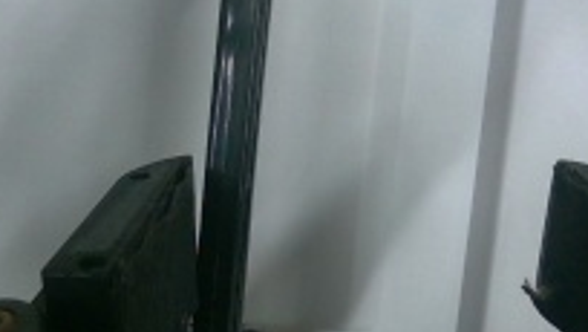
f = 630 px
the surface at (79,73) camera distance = 154 mm
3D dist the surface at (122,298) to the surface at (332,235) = 92 mm
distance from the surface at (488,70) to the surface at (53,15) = 108 mm
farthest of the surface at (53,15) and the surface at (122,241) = The surface at (53,15)
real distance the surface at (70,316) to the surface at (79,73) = 97 mm
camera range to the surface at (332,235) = 157 mm
